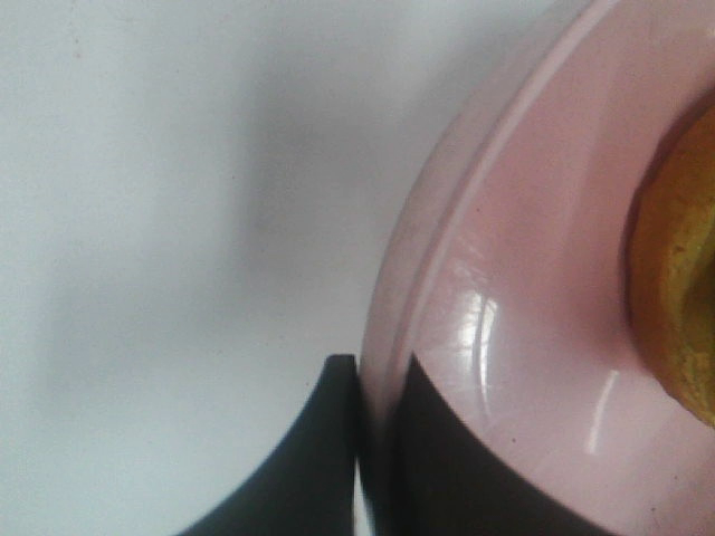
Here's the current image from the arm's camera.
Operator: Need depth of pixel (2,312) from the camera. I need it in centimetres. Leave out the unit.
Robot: 14.9
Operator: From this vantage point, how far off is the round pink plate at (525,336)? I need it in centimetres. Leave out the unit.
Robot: 13.7
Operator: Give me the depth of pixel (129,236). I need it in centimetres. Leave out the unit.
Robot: 15.8
